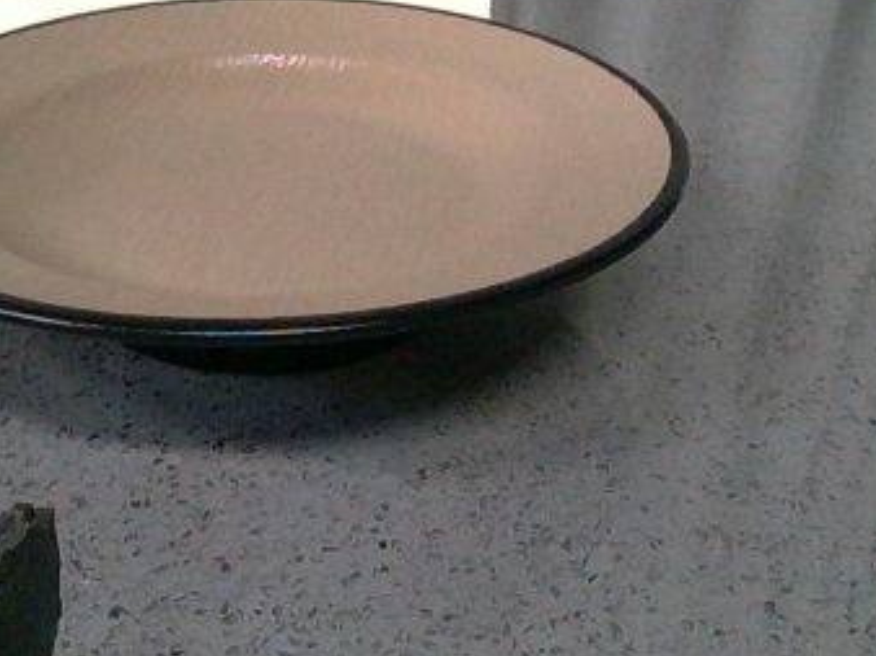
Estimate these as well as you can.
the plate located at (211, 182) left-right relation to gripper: left
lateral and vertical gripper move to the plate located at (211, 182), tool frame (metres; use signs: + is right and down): -0.057, 0.055
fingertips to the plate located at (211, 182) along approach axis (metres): 0.213
